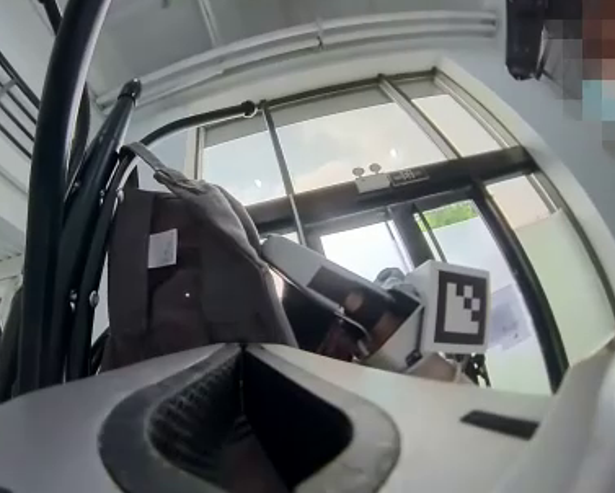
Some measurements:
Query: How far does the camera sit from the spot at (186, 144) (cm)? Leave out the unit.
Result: 219.5
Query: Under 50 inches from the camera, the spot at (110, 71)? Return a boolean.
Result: False
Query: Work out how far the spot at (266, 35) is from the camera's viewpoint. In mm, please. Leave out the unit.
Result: 2314
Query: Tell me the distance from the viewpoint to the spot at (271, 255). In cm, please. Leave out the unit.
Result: 17.6
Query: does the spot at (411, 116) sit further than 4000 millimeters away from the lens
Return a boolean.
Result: False
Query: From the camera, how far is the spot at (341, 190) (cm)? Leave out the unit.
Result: 207.6
